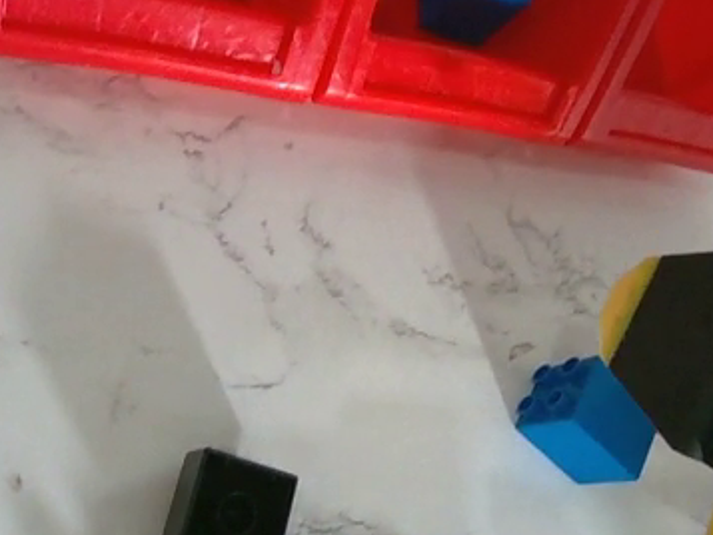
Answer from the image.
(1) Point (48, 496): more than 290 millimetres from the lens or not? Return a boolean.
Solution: false
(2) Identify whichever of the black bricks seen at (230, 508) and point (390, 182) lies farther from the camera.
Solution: point (390, 182)
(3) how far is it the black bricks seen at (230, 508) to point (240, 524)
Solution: 0.6 centimetres
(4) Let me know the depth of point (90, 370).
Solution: 24.1 centimetres
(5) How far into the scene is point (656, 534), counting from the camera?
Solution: 33.9 centimetres
